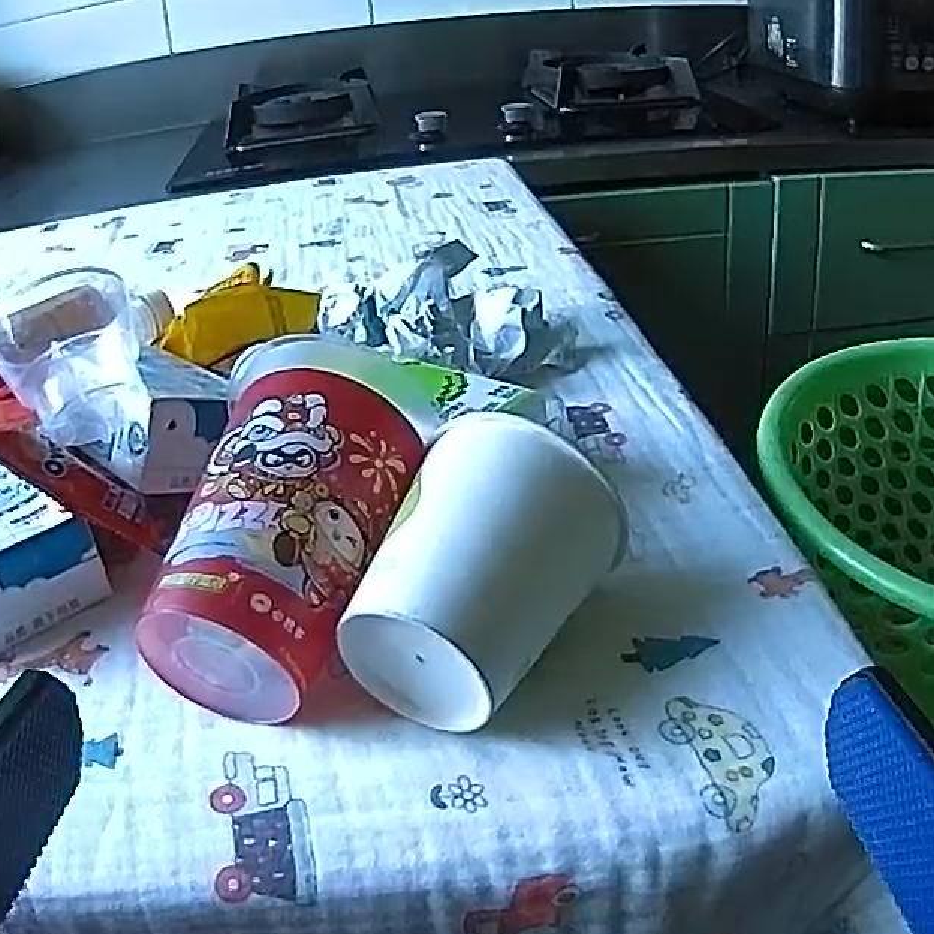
Is it false or true that the red cartoon cup near 285,539 lies on the side of the white paper cup near 484,559 opposite the left?

false

Reading the scene left to right like a line of text, which comes first, the red cartoon cup near 285,539 or the white paper cup near 484,559?

the red cartoon cup

